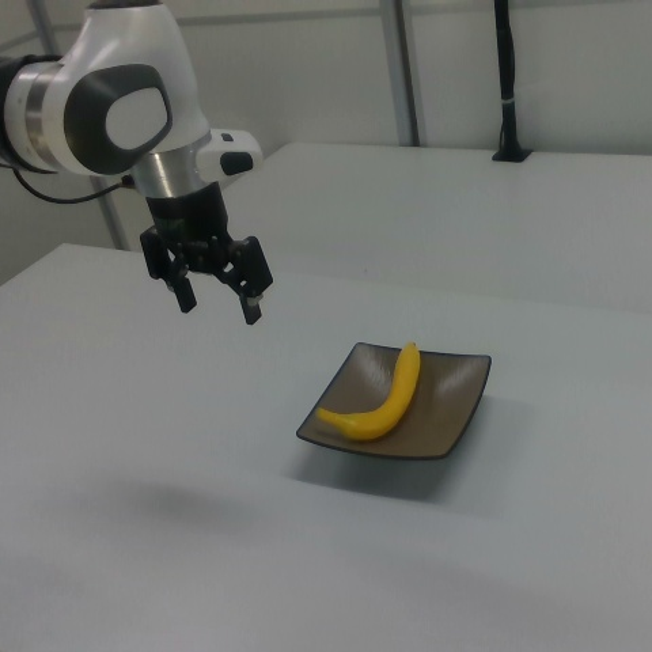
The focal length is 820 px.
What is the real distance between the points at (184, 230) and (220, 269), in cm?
6.2
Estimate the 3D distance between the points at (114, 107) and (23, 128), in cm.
8.2
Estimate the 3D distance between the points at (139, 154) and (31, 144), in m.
0.088
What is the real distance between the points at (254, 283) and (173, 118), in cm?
18.8
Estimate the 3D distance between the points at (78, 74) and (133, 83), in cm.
4.5
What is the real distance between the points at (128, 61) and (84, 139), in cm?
8.5
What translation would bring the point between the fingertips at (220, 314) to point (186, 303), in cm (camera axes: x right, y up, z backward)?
-4.2, 1.3, -1.0
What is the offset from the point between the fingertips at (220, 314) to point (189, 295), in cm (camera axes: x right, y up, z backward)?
-3.9, 2.2, -1.2
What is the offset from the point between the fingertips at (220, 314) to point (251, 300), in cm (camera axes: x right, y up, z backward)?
4.4, 1.4, 4.6
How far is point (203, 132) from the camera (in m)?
0.815
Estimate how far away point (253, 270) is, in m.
0.870
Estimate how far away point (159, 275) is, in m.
0.935
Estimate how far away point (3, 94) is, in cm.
70.8
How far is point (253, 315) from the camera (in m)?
0.914
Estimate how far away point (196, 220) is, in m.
0.840
